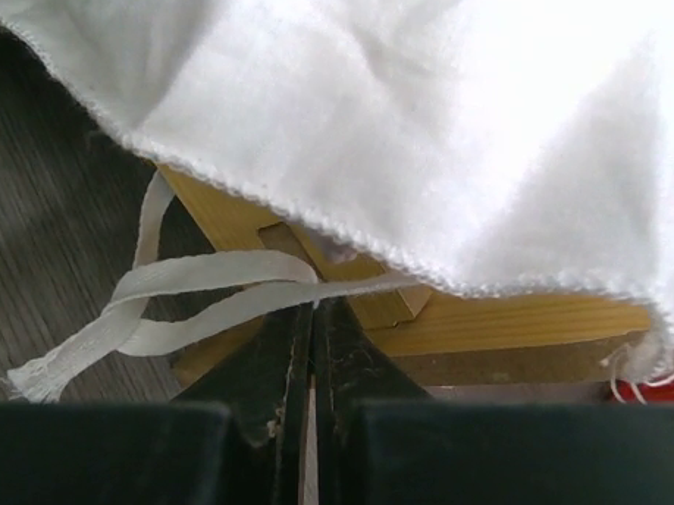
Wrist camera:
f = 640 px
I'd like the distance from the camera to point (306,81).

2.6in

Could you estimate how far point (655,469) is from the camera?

1.3in

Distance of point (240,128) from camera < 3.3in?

Yes

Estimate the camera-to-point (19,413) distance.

1.3in

